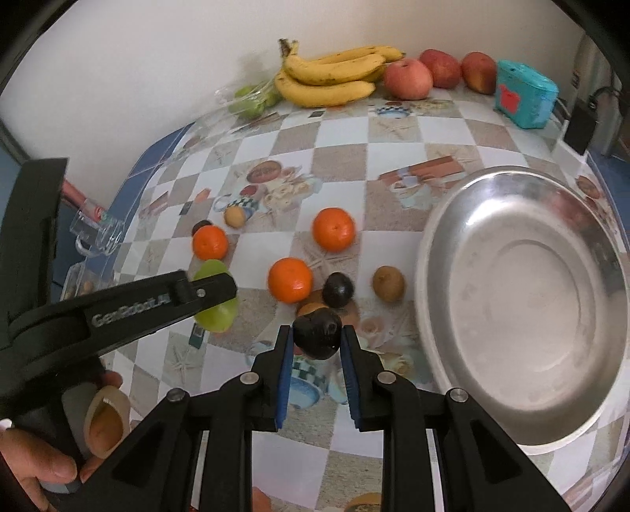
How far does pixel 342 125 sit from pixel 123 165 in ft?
3.024

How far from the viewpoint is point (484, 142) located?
20.4 cm

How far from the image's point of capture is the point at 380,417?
0.066 meters

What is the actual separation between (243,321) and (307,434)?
0.113m

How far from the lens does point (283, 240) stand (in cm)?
23.4

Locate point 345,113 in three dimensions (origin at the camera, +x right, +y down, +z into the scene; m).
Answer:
(0.046, -0.224, 0.290)

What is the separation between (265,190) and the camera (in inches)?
10.72

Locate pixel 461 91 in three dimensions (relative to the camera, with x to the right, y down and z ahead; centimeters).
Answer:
(24.1, -29.4, 25.6)

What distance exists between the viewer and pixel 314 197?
24.3cm

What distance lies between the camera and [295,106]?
1.141ft

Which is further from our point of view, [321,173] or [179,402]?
[321,173]

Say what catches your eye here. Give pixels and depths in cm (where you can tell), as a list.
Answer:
- dark plum (317, 333): 12.1 cm
- steel plate (524, 299)
- teal box (526, 95)
- small brown fruit (389, 282): 16.2 cm

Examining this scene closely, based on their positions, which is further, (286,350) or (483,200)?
(483,200)

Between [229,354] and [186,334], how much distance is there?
2.55 inches

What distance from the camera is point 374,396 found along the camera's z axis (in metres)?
0.074

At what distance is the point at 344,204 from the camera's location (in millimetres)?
228

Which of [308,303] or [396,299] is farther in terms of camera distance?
[308,303]

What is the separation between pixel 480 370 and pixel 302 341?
0.132m
